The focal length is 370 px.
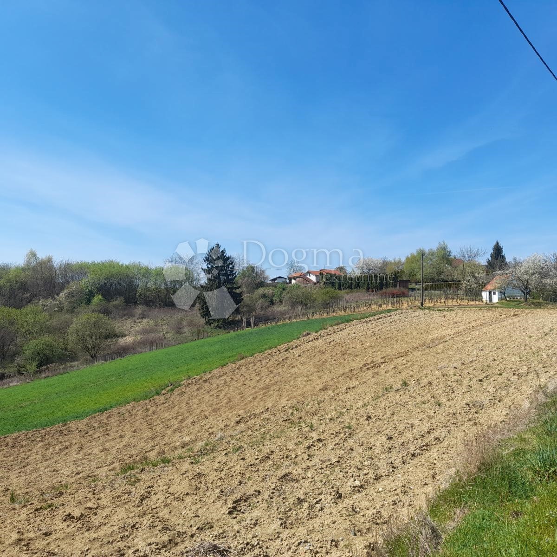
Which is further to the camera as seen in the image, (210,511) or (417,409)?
(417,409)

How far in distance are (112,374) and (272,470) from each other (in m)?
23.6

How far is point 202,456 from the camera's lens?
7.97 m

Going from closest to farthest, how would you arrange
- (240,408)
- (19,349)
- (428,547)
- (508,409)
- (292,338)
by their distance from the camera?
(428,547)
(508,409)
(240,408)
(292,338)
(19,349)

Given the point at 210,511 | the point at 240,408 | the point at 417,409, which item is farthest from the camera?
the point at 240,408

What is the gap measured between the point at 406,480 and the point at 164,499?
3900mm

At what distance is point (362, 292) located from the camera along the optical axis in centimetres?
4947

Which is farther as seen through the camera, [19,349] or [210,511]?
[19,349]

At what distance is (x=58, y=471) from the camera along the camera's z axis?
9.45m

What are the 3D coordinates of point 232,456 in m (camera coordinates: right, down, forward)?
(-0.95, 3.67, 7.60)

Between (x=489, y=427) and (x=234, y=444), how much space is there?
5234 millimetres

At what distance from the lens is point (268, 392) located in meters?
13.2

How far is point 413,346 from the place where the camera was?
1634 centimetres

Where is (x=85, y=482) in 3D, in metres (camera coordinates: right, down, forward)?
(-4.21, 4.43, 8.03)

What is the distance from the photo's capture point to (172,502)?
5930 millimetres

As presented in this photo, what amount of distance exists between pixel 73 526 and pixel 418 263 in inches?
2703

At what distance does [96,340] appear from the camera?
1672 inches

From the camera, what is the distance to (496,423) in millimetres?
6164

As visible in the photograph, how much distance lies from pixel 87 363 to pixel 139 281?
3183 cm

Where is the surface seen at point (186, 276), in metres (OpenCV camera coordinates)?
(-16.33, -0.37, 65.44)

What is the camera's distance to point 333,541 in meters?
4.14

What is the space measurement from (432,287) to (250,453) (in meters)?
49.6

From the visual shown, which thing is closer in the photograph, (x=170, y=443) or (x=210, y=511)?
(x=210, y=511)
